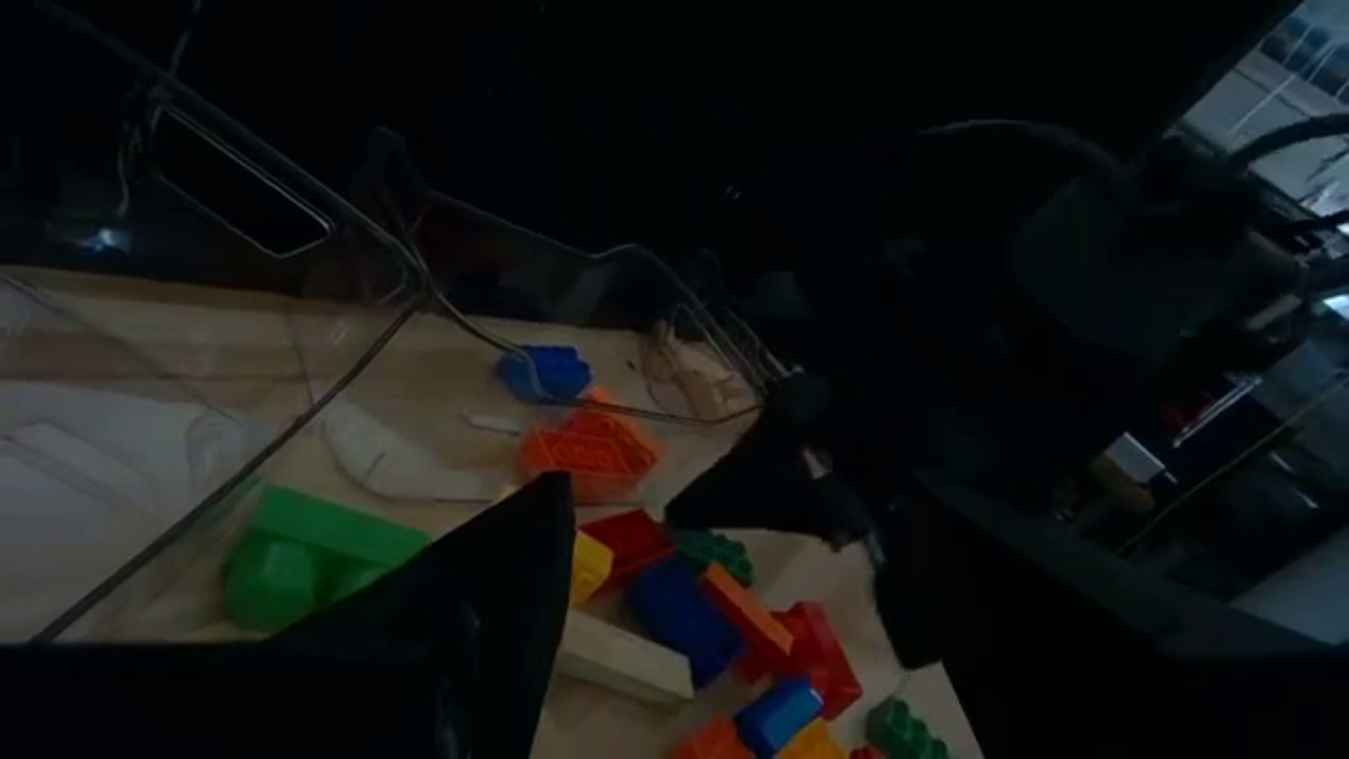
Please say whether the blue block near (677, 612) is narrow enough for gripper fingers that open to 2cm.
nope
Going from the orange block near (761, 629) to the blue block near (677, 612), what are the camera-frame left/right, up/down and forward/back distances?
left: 4.6cm, then up: 1.3cm, then back: 1.1cm
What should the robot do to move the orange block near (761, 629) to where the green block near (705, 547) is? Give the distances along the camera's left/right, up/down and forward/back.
left: 2.9cm, then up: 3.3cm, then forward: 5.1cm
